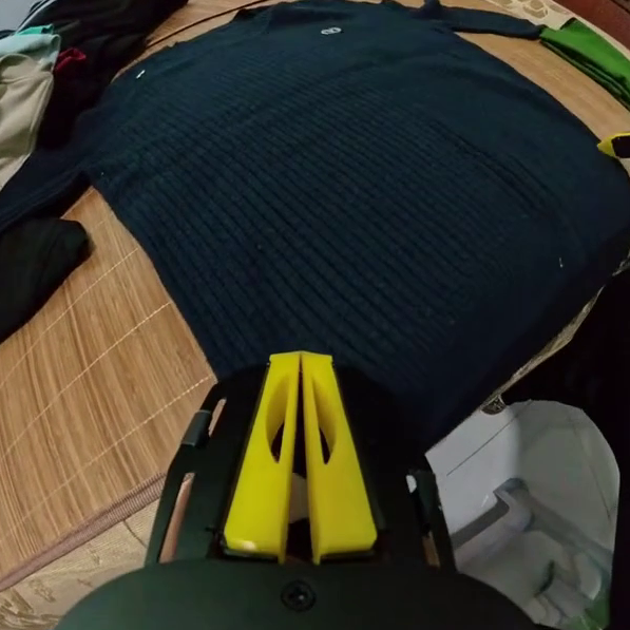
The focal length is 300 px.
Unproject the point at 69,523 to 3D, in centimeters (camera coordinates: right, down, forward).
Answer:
(-24.4, 19.4, 17.9)

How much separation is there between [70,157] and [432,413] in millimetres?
594

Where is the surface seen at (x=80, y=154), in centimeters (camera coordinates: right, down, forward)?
(-35.1, -26.7, 34.2)

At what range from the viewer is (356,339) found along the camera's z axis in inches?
8.45

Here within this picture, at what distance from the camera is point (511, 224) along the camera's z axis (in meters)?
0.24

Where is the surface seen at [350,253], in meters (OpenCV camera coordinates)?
(0.029, -0.050, 0.239)

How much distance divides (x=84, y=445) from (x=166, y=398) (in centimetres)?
10.5

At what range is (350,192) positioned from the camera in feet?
0.86

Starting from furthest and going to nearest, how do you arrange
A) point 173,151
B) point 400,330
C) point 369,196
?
point 173,151 → point 369,196 → point 400,330

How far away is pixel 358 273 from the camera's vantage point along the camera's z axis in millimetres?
232

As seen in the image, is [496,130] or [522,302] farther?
[496,130]

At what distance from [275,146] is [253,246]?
130 mm

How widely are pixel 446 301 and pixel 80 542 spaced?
40.3 centimetres

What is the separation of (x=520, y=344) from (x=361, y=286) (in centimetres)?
14.4

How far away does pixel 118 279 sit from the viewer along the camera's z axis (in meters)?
0.27

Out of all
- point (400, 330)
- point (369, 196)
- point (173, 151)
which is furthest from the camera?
point (173, 151)

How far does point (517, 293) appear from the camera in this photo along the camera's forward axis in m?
0.22

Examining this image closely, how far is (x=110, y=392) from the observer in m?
0.23

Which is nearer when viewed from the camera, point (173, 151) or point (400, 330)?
point (400, 330)

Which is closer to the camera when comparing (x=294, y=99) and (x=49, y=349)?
(x=49, y=349)

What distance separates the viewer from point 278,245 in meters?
0.25

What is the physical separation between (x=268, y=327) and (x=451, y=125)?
0.991 feet

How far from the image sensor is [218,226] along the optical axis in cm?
26.3
